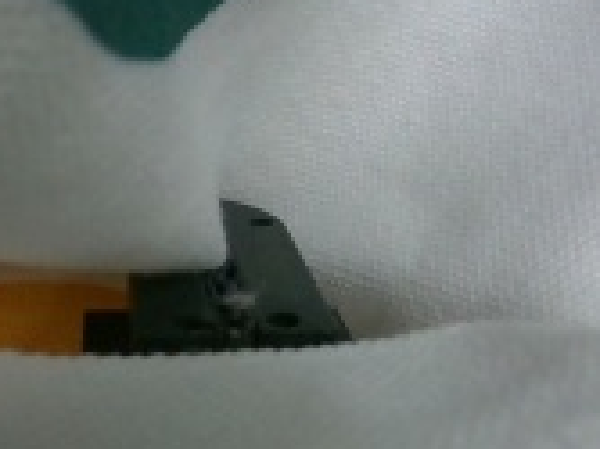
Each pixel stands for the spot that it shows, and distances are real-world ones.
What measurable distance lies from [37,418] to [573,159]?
9.5 centimetres

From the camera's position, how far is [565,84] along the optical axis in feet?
0.438

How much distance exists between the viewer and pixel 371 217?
0.427 feet

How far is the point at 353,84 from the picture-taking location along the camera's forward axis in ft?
0.424

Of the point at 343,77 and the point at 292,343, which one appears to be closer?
the point at 292,343

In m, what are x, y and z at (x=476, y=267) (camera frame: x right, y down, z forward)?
(0.026, 0.007, 0.129)

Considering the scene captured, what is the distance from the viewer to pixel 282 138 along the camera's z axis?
0.127 meters

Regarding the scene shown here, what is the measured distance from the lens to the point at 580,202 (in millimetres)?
128

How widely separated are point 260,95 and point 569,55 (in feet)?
0.163

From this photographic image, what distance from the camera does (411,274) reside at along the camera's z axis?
0.130 meters

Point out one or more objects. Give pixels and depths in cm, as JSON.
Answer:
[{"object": "bag", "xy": [540, 52], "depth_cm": 13.4}]

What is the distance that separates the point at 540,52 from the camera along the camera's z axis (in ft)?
0.439

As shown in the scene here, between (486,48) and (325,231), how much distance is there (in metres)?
0.039

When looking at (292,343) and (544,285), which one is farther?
(544,285)

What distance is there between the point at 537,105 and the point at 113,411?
0.091 metres

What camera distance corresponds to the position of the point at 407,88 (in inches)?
5.18

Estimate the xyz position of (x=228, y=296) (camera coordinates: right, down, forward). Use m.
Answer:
(-0.008, 0.008, 0.089)
